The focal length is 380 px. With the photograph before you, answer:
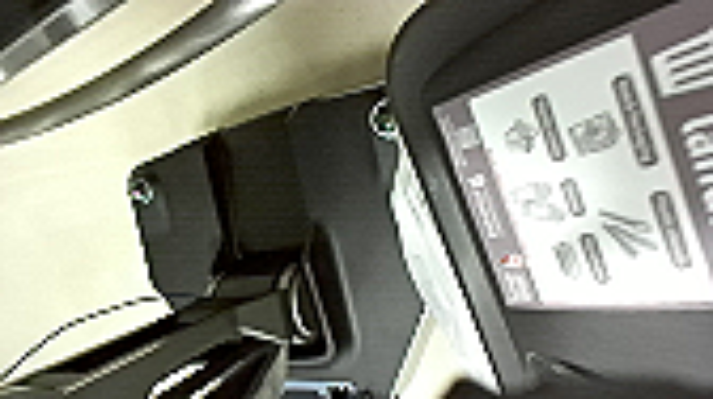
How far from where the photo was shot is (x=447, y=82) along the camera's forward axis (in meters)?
0.204

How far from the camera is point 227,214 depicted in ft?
2.364

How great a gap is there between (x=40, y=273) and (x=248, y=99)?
49.31 inches

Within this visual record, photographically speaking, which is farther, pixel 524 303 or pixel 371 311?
pixel 371 311

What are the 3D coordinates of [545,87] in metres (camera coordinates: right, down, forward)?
(0.090, -0.053, 0.181)

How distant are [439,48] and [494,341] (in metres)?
0.170

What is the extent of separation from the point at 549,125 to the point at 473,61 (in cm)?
5.0

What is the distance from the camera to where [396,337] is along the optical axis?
58.4 cm

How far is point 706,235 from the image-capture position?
0.153 meters

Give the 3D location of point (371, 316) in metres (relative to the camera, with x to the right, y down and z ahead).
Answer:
(0.024, 0.182, 0.596)

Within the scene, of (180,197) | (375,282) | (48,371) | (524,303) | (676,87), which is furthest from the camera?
(180,197)

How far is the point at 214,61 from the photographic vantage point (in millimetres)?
870

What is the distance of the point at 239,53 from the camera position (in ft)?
2.747

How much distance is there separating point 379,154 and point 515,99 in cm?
37.0

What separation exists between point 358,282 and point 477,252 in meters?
0.406

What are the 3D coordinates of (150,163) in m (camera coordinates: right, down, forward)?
(-0.406, -0.072, 0.758)

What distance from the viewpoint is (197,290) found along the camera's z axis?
0.753 metres

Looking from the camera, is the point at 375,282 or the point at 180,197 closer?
the point at 375,282

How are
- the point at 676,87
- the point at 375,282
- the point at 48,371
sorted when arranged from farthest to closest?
the point at 375,282, the point at 48,371, the point at 676,87

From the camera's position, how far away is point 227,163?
0.728 metres

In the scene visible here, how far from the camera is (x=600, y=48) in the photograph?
0.561 ft

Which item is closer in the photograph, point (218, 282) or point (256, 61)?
point (218, 282)

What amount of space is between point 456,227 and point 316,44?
672 mm
